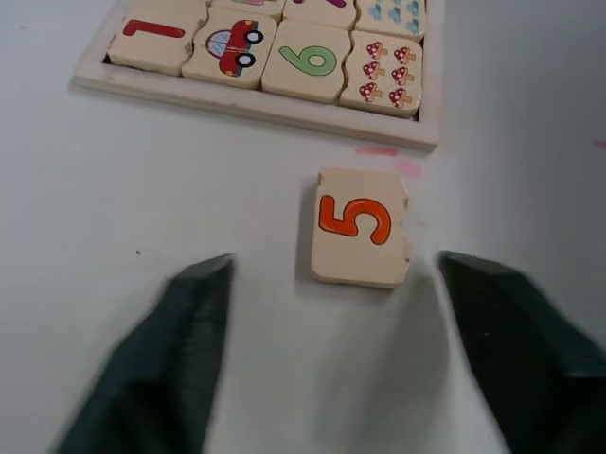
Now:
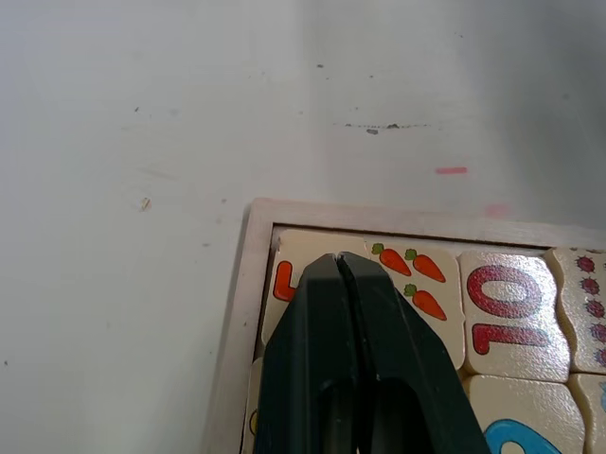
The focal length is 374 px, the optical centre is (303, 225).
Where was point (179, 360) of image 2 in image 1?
out of view
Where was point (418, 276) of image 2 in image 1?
out of view
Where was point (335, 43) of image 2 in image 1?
out of view
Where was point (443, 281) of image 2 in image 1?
out of view
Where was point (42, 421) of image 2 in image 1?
out of view
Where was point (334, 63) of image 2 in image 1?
out of view
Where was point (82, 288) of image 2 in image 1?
out of view
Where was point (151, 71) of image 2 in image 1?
out of view
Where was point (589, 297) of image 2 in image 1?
out of view
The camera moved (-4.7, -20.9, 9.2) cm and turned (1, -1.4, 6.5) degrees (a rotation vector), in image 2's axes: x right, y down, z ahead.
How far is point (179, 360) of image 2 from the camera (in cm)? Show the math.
Same point in image 1: out of view, so can't triangulate
Depth by eye ≈ 10.1 cm
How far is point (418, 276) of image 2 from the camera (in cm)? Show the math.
Same point in image 1: out of view, so can't triangulate
Depth by eye ≈ 10.9 cm
